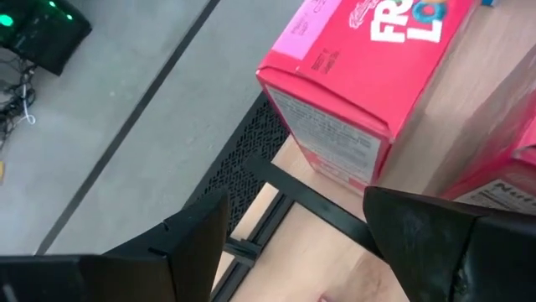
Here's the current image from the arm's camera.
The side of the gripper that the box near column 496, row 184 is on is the right.
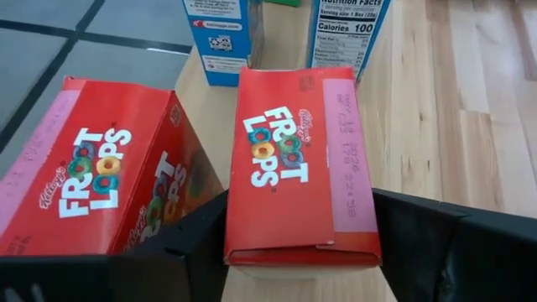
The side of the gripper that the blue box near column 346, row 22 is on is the right.
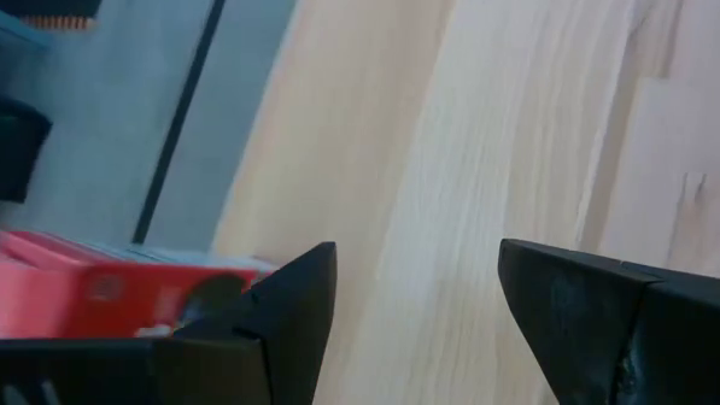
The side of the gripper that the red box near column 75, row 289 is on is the left.
